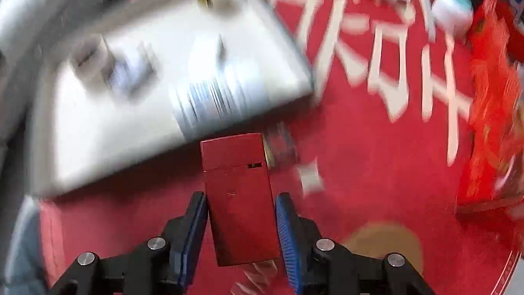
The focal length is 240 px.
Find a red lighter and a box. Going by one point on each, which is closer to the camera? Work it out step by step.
Red lighter: at (237, 198), depth ≈ 11.0 cm
Box: at (84, 120), depth ≈ 22.3 cm
Compare the depths: 11.0 < 22.3
Closer to the camera: red lighter
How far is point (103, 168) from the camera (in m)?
0.176
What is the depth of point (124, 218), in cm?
18.6
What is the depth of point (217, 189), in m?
0.111
